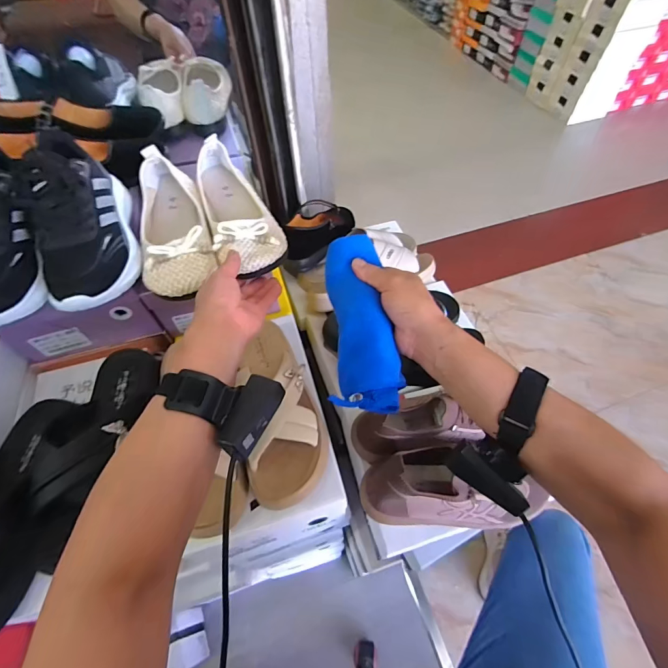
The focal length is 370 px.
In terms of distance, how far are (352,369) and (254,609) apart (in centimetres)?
82.9

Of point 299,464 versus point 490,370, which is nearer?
point 490,370

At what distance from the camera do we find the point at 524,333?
131.3 centimetres

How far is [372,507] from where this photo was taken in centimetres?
44.9

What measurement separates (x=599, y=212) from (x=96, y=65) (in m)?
1.931

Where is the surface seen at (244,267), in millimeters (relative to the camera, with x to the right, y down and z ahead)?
(-108, -82, 457)

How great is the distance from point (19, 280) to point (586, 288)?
1.539 meters

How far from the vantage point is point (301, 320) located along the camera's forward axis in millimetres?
705

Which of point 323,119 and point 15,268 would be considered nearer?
point 15,268

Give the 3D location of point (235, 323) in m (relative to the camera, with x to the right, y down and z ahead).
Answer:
(-0.097, -0.010, 0.373)

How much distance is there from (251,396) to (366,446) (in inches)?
8.72

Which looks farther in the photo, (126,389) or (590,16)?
(590,16)

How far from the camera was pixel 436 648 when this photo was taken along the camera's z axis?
82.7 cm

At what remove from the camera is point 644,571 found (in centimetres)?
24.1

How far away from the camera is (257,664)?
0.845 metres

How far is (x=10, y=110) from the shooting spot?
0.589 metres

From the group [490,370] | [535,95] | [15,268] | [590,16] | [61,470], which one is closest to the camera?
[490,370]

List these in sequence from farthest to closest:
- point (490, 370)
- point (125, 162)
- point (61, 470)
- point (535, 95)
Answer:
1. point (535, 95)
2. point (125, 162)
3. point (61, 470)
4. point (490, 370)

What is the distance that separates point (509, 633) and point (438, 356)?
39.9 centimetres

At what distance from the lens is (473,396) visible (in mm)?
329

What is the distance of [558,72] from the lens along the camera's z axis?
2.046 m

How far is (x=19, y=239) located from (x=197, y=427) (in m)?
0.332

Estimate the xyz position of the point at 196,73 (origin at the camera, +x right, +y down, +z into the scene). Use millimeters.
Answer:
(-279, -533, 763)
